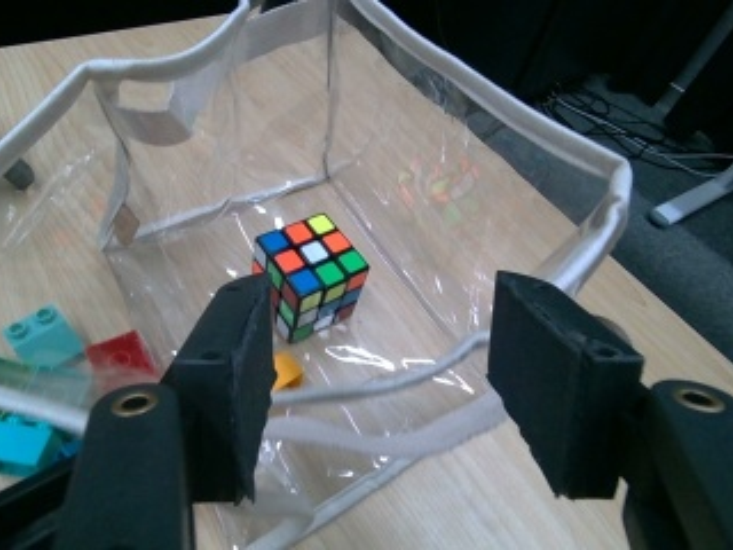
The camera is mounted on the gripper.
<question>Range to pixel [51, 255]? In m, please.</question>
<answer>roughly 0.347 m</answer>
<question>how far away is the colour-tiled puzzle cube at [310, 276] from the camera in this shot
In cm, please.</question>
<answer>roughly 31.1 cm</answer>
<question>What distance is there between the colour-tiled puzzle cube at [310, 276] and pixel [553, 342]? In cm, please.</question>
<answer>roughly 24.1 cm</answer>
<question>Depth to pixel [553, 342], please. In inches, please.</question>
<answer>roughly 3.1 in</answer>
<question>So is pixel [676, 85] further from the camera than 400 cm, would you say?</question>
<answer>no</answer>
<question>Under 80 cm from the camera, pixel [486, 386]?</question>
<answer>yes</answer>
